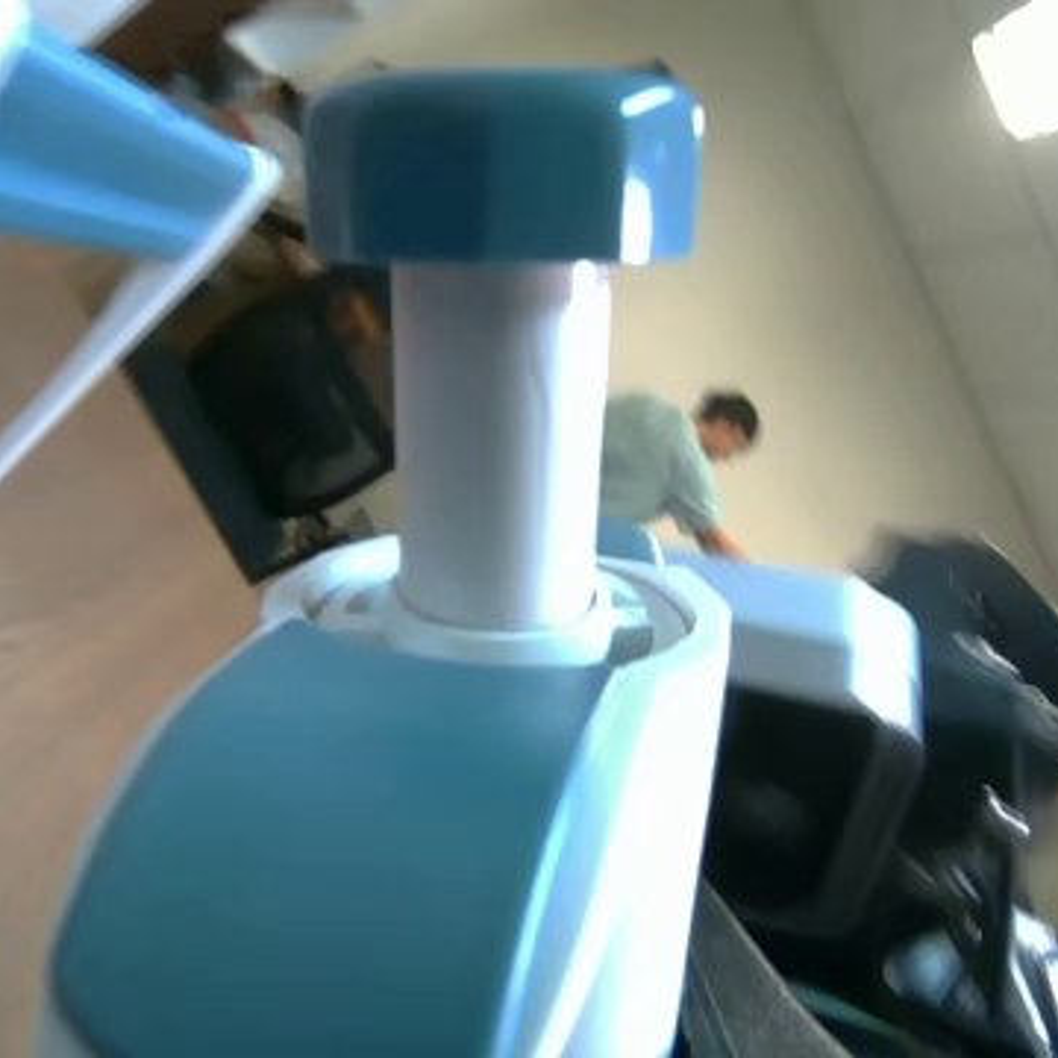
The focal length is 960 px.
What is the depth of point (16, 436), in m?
0.560
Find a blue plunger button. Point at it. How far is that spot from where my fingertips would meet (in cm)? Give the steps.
Where the fingertips would meet: at (451, 885), depth ≈ 9.6 cm
Blue plunger button: at (506, 148), depth ≈ 6.6 cm
Forward = object depth - fingertip depth = 6.6 - 9.6 = -3.0 cm
Right of the fingertips ≈ 0.4 cm
Down from the fingertips ≈ -6.2 cm
Straight-line distance = sqrt(forward^2 + right^2 + down^2) = sqrt((-3.0)^2 + 0.4^2 + (-6.2)^2) = 6.9 cm
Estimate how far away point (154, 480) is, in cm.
88.0
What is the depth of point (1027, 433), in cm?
378.2
